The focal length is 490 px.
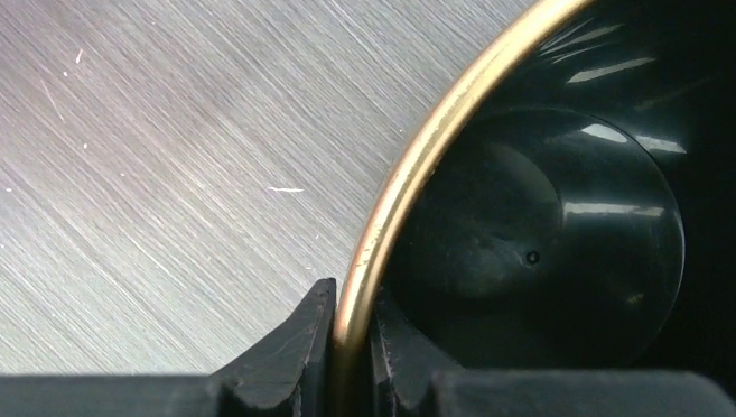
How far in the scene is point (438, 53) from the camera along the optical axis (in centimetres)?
35.3

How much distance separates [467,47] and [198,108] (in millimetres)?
202

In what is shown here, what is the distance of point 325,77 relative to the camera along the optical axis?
0.358m

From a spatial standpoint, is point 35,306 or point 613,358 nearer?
point 613,358

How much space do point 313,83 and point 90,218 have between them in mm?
203

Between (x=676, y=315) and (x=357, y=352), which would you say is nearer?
(x=357, y=352)

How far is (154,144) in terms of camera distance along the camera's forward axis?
367 millimetres

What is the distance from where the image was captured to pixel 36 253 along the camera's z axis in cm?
37.6

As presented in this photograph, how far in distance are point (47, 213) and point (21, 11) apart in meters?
0.154

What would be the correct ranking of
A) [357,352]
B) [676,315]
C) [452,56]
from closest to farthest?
[357,352] → [676,315] → [452,56]

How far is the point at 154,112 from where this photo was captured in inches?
14.38

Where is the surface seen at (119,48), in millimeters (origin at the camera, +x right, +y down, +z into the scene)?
(-187, -120, 364)

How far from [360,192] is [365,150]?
3.1 cm

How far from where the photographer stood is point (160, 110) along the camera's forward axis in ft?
1.197

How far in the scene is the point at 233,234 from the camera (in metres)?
0.368

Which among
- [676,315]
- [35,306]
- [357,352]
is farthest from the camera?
[35,306]

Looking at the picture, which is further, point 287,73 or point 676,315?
point 287,73

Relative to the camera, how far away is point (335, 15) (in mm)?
355

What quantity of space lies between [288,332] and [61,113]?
0.362 metres

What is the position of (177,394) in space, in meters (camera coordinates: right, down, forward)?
(-0.013, 0.013, 0.032)

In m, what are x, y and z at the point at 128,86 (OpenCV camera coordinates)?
(-0.181, -0.092, 0.365)

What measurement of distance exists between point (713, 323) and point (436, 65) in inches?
9.15

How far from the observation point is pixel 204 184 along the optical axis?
0.366 meters
